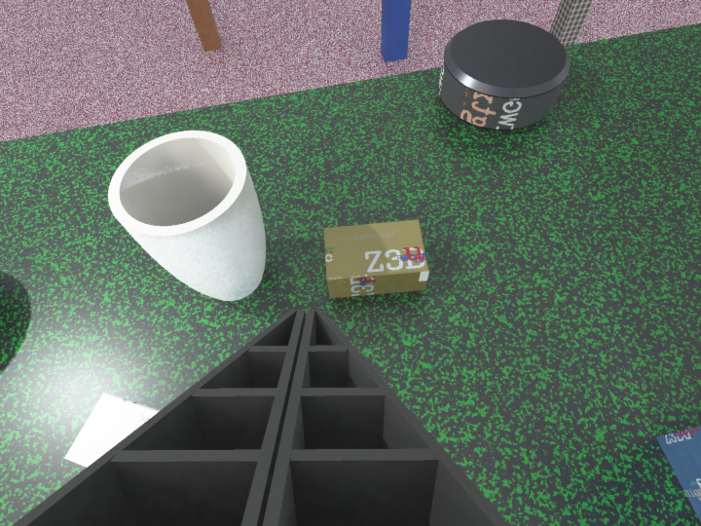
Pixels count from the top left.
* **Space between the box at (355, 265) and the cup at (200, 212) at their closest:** 1.2 in
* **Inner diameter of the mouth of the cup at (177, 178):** 1.9 in
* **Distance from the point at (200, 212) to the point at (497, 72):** 8.3 in
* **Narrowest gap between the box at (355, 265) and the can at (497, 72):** 4.1 in
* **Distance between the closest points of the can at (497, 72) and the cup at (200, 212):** 6.5 in
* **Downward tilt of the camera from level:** 60°
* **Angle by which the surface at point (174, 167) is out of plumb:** 1°
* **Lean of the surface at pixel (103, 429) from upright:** 90°
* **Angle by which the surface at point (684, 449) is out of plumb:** 0°
